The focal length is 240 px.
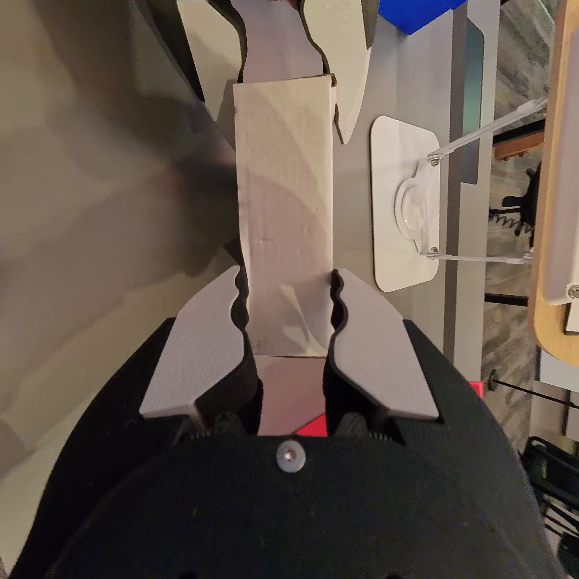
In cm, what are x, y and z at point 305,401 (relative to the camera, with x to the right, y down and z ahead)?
(1.9, 13.1, 28.3)

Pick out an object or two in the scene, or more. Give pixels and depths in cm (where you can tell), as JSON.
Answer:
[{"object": "grey table", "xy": [353, 199], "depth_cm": 29.6}, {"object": "wooden board", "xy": [547, 219], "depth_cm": 21.4}, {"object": "clear acrylic bracket", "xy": [404, 203]}, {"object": "box", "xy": [282, 194], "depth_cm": 13.2}, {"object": "blue bin", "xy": [413, 15], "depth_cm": 29.0}]

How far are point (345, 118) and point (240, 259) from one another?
0.437 feet

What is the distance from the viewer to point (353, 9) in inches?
4.56

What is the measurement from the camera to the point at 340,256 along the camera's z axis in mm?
294

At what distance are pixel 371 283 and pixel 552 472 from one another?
2.848 m

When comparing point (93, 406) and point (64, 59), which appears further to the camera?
point (64, 59)

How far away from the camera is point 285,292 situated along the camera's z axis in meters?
0.139

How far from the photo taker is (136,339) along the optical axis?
183 mm

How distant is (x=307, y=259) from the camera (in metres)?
0.135

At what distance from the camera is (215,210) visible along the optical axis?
0.679 ft

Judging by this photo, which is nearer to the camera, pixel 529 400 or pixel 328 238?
pixel 328 238

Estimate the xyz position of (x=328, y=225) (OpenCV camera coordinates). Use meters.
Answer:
(0.021, -0.035, 0.133)

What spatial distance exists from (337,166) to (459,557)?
0.992 feet

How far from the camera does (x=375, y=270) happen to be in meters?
0.327

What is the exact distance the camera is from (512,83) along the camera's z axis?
7.241 feet

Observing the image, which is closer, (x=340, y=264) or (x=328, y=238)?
(x=328, y=238)

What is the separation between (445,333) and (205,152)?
49.4cm
